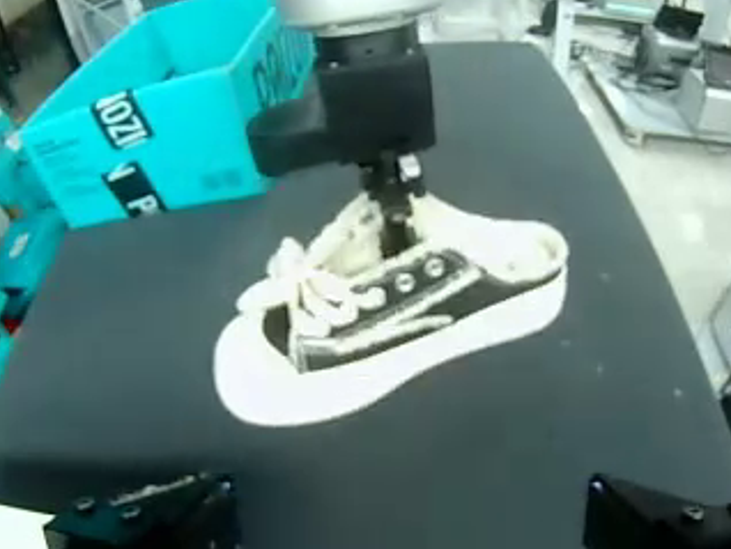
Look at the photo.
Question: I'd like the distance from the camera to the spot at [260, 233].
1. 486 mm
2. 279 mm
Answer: 1. 486 mm

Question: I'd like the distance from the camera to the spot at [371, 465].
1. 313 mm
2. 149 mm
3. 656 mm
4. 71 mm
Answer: 1. 313 mm

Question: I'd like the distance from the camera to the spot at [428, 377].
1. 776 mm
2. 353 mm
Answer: 2. 353 mm

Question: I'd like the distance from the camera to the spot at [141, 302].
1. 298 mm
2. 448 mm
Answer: 2. 448 mm

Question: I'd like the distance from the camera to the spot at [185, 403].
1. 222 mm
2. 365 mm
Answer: 2. 365 mm

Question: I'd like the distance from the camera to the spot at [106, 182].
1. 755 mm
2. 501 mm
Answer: 2. 501 mm

